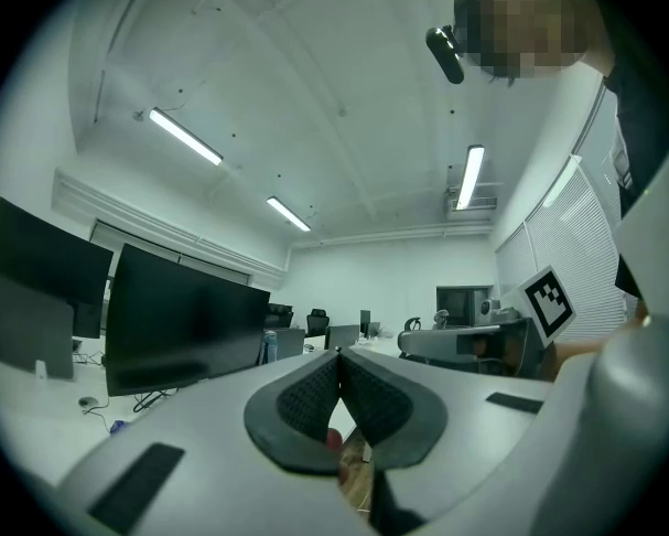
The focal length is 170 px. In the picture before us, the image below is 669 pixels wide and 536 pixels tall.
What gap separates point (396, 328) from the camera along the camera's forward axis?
3.272 m

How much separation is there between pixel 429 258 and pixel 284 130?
365.4cm

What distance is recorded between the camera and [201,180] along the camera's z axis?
2615 millimetres

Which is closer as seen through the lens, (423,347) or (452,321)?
(423,347)

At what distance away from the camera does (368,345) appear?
196.7 cm

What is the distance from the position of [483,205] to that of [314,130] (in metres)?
3.307

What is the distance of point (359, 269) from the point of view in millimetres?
3975

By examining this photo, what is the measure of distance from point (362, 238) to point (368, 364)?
398.4 cm

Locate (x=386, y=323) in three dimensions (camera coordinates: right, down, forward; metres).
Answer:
(1.112, 1.200, 3.381)

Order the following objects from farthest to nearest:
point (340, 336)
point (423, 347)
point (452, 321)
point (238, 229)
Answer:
point (238, 229)
point (452, 321)
point (340, 336)
point (423, 347)

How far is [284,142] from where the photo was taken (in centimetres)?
225.0

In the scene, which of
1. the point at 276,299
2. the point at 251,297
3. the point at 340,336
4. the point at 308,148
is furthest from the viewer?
the point at 276,299

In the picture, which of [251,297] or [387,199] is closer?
[251,297]

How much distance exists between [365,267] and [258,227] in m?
2.892

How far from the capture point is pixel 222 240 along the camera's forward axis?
10.366 ft

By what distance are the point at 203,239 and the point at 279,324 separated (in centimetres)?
227.5

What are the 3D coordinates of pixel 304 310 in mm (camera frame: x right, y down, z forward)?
(-785, 1121, 4265)

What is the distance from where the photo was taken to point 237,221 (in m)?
3.478

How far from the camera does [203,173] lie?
2527 millimetres

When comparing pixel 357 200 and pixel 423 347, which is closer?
pixel 423 347

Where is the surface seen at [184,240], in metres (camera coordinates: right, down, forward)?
(-2.821, -0.510, 2.493)

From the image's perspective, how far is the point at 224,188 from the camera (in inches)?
118.64

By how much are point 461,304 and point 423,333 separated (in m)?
3.945
